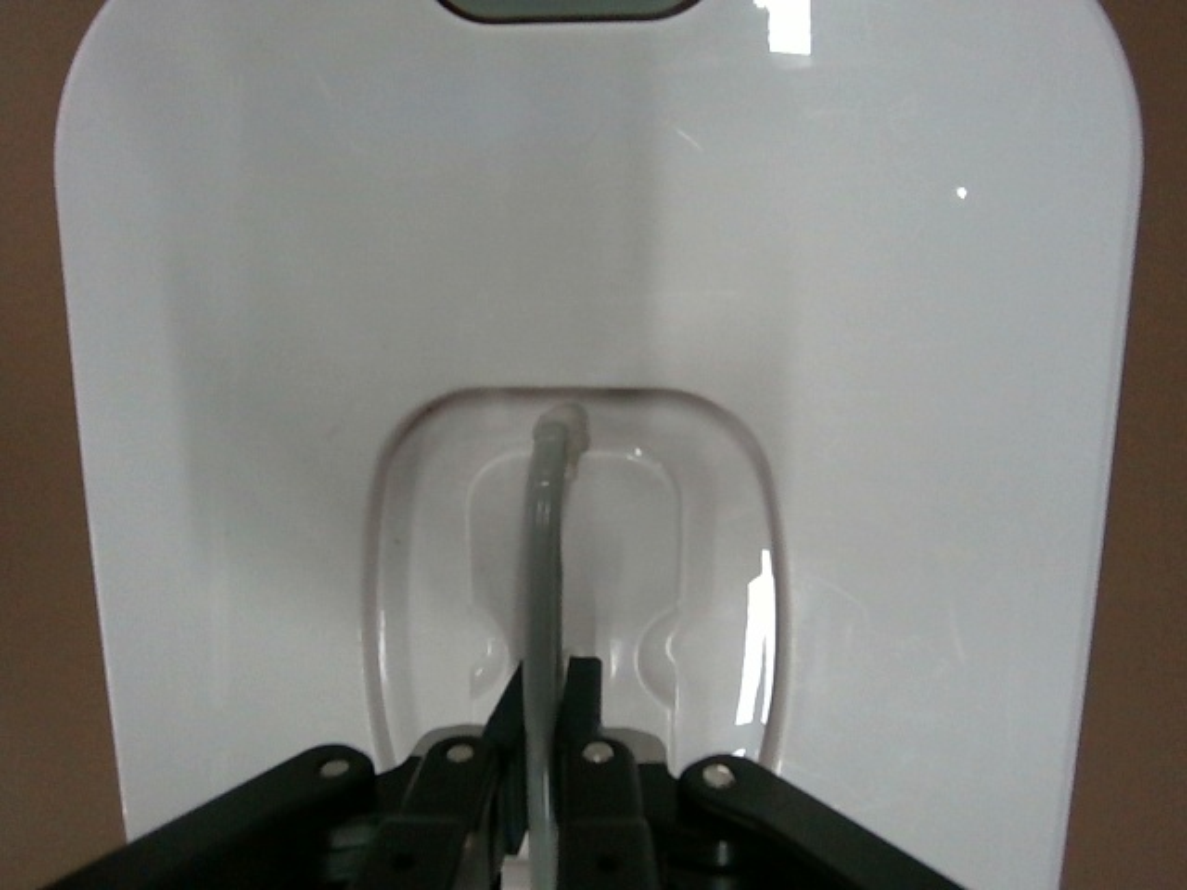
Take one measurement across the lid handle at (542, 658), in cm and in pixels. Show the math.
True span ~ 9.1 cm
Edges: (530, 846), (559, 407)
Apparent span = sqrt((559 - 530)**2 + (846 - 407)**2) = 440 px
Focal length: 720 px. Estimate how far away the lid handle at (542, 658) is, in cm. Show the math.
Distance from the camera = focal length * true span / apparent span = 720 * 9.1 / 440 = 14.9 cm
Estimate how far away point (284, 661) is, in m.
0.19
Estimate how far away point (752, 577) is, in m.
0.17
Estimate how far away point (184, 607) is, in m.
0.19
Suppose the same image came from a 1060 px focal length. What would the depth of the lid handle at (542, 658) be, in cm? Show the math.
Distance from the camera = focal length * true span / apparent span = 1060 * 9.1 / 440 = 21.9 cm
